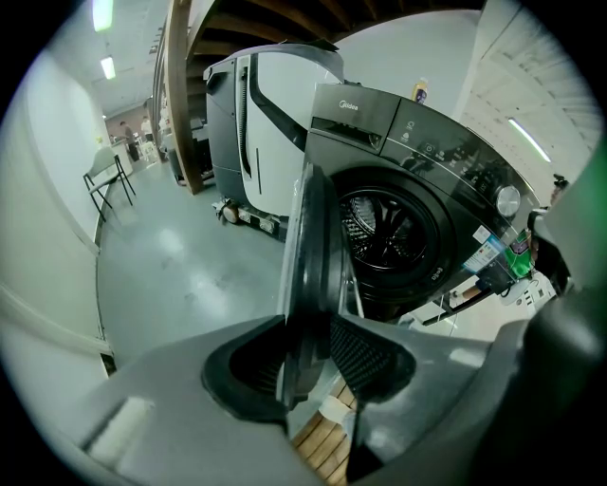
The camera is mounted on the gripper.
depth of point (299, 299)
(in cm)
8.6 cm

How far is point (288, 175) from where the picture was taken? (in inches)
22.8 in

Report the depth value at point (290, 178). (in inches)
23.1 in

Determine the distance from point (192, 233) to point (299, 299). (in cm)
113.1 cm

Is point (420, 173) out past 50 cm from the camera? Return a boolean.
false

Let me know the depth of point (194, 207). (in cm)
102.7 cm

